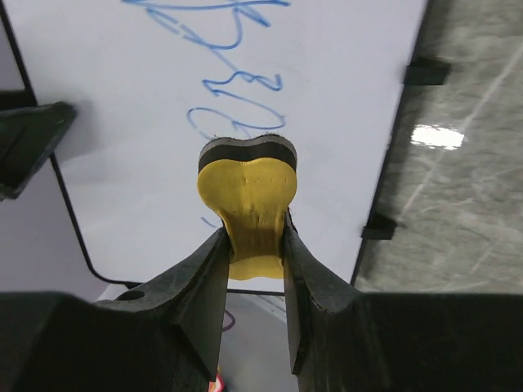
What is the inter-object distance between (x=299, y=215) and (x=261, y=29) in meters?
0.16

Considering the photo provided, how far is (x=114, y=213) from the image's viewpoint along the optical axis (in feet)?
1.04

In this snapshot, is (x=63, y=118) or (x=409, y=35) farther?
(x=63, y=118)

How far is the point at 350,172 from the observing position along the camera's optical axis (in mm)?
281

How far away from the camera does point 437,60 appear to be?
241 millimetres

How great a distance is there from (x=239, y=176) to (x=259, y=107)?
155 mm

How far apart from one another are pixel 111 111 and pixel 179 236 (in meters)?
0.14

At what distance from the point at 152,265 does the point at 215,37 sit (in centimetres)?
24.5

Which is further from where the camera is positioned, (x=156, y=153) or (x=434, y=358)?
(x=156, y=153)

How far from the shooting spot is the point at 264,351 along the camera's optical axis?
63.5 centimetres

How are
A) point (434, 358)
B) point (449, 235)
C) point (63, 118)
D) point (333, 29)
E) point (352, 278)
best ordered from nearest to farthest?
1. point (434, 358)
2. point (333, 29)
3. point (63, 118)
4. point (449, 235)
5. point (352, 278)

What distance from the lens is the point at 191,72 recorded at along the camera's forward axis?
0.791 ft

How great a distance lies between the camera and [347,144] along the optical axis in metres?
0.27

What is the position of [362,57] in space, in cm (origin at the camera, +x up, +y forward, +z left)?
(9.9, 23.0, -6.8)

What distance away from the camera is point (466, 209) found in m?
0.27

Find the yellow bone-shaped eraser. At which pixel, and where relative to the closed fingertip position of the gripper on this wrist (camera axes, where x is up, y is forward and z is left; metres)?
(248,183), offset (0.022, -0.036, 0.002)

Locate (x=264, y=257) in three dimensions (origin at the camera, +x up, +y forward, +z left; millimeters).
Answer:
(-27, 139, 1)

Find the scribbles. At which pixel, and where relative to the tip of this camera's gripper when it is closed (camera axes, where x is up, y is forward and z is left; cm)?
[233,82], offset (10.4, 9.4, 2.1)

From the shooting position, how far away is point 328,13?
216 mm
